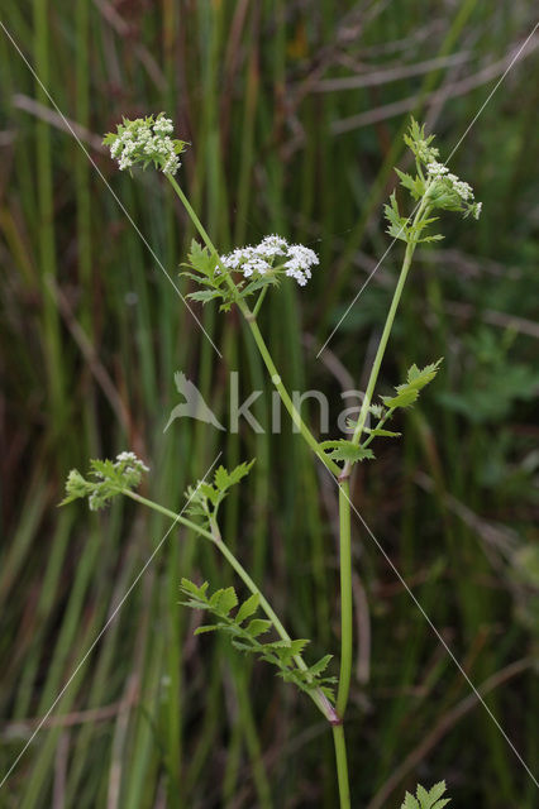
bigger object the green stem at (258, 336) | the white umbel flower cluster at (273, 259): the green stem
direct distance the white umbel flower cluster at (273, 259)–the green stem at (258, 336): 5.4 cm
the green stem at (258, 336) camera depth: 51.4 cm
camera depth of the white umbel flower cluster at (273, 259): 55.3 cm
